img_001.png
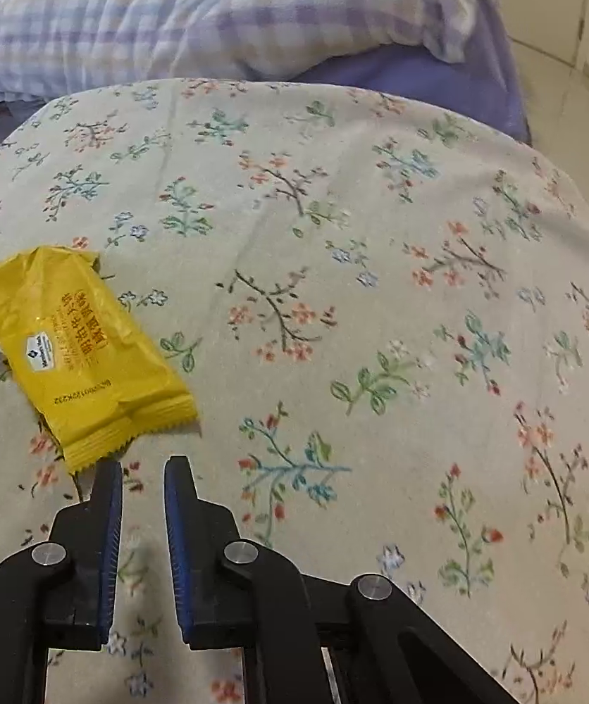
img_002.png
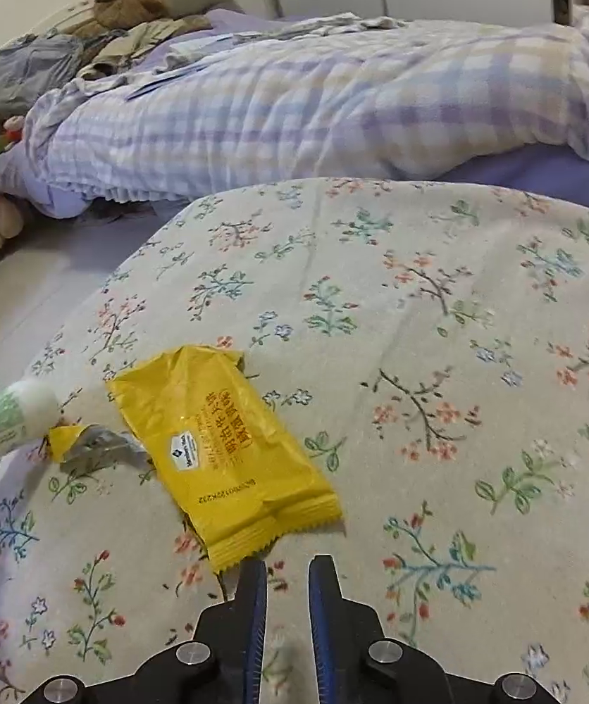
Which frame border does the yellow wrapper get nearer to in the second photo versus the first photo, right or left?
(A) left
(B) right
B

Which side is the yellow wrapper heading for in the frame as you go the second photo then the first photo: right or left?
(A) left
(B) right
A

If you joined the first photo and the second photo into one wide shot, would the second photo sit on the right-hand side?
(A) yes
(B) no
B

